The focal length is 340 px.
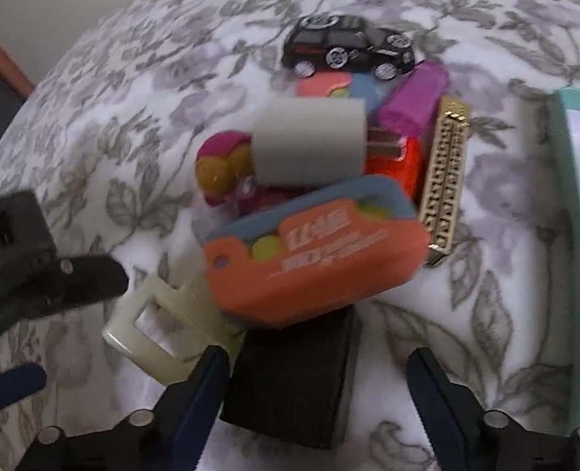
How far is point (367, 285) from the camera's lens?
99mm

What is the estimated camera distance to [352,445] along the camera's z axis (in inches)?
4.40

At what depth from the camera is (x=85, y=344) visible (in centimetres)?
17.7

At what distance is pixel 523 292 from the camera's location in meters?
0.113

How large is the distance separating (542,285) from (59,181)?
0.376 meters

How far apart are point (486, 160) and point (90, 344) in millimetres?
243

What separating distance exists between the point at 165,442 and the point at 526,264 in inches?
5.64

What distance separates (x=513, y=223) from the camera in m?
0.126

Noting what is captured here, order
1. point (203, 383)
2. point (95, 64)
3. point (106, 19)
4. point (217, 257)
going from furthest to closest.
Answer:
1. point (106, 19)
2. point (95, 64)
3. point (217, 257)
4. point (203, 383)

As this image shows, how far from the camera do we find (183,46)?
300 mm

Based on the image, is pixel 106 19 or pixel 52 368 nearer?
pixel 52 368

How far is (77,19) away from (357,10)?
0.861 metres

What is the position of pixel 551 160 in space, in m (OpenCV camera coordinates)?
(0.128, -0.041, 0.129)

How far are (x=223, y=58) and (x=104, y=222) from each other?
0.524ft

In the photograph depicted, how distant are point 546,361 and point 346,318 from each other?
0.276ft

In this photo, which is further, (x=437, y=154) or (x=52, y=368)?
(x=52, y=368)

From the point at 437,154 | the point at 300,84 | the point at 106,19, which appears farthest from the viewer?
the point at 106,19

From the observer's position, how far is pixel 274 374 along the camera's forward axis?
10.7 cm

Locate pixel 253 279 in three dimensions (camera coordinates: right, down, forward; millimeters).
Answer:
(-11, 13, 102)

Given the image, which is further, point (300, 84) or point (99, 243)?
point (99, 243)

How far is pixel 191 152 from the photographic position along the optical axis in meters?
0.211

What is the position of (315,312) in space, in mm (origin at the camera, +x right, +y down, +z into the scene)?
(8, 24, 104)

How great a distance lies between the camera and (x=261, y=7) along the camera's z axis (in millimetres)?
283
